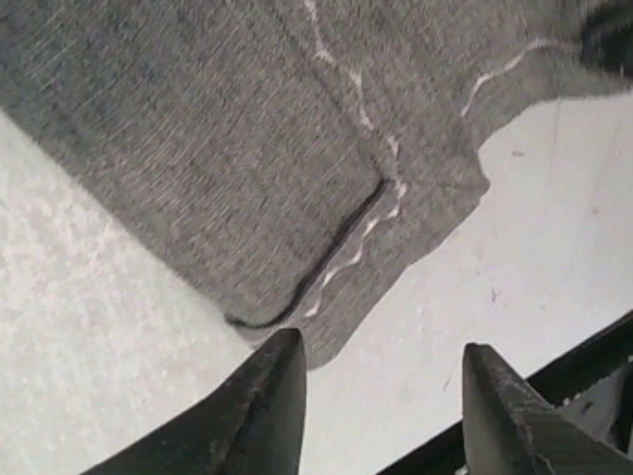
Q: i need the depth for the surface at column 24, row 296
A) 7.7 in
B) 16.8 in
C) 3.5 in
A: A
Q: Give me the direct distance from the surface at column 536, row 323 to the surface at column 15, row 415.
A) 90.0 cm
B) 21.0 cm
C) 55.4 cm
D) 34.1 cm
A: B
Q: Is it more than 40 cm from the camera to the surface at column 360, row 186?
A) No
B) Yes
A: A
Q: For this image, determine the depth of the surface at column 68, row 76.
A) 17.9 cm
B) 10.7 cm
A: A
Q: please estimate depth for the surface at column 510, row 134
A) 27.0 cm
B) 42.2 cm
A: A
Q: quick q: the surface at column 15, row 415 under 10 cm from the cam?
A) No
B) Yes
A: A
